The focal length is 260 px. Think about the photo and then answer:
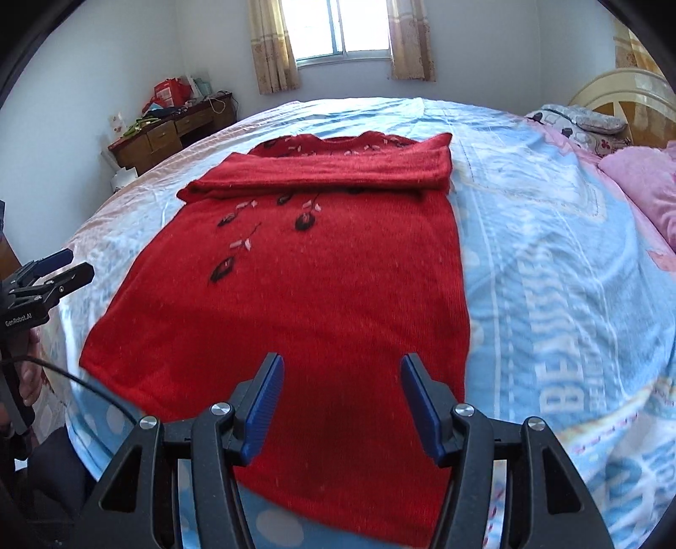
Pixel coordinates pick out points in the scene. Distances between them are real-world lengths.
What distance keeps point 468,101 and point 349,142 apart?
6.050 ft

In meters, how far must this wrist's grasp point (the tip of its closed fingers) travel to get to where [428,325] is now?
0.06

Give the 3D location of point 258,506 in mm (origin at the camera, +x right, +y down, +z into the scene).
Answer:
(-44, 117, 100)

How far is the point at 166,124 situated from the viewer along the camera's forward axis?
1.29 metres

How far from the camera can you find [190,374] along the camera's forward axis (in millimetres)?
151

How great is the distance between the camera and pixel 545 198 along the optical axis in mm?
252

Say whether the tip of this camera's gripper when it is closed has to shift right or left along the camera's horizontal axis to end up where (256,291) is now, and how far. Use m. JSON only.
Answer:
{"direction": "left", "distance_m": 0.064}

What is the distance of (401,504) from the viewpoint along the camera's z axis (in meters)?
0.09

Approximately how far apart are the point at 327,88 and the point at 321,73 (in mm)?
157

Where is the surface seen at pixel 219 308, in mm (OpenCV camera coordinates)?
(-91, 13, 181)

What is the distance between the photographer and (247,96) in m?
1.83

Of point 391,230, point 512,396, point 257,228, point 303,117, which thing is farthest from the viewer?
point 303,117

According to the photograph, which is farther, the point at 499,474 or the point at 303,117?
the point at 303,117

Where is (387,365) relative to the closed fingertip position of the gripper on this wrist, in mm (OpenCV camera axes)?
(26, 6, 13)

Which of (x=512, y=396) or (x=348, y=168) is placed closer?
(x=512, y=396)

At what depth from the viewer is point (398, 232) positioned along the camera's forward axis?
211 mm

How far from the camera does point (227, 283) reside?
19.8cm

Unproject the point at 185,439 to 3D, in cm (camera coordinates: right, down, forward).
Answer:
(-5.0, 4.8, 6.3)

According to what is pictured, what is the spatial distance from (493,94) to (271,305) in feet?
7.31

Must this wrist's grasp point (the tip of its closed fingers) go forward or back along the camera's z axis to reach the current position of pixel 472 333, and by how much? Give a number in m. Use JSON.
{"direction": "forward", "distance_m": 0.021}

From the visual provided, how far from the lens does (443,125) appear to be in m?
0.52

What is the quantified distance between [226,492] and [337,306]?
5.33 inches

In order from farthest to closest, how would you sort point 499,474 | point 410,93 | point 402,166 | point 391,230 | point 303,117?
point 410,93 > point 303,117 > point 402,166 > point 391,230 > point 499,474

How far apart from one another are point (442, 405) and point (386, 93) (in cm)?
224.1

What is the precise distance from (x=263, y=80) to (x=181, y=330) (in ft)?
7.91

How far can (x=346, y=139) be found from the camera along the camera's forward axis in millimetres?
404

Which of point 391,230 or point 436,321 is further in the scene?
point 391,230
